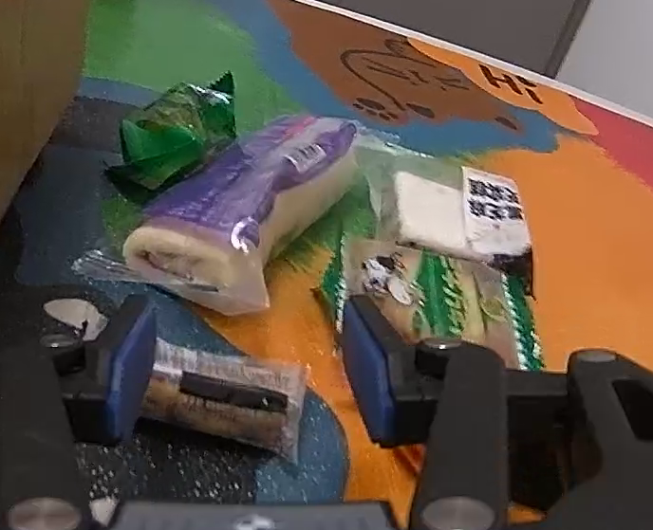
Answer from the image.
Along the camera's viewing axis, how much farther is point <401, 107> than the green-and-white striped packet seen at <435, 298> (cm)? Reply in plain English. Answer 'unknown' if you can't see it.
My estimate is 18cm.

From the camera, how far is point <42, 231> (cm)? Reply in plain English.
Maybe 23cm.

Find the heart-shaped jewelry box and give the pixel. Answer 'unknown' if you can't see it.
unknown

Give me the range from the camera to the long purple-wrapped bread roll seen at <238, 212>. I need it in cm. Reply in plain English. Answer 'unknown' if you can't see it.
That's 22cm.

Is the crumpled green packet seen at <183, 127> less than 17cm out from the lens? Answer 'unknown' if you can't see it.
No

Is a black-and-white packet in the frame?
Yes

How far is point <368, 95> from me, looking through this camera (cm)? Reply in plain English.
Depth: 42cm.

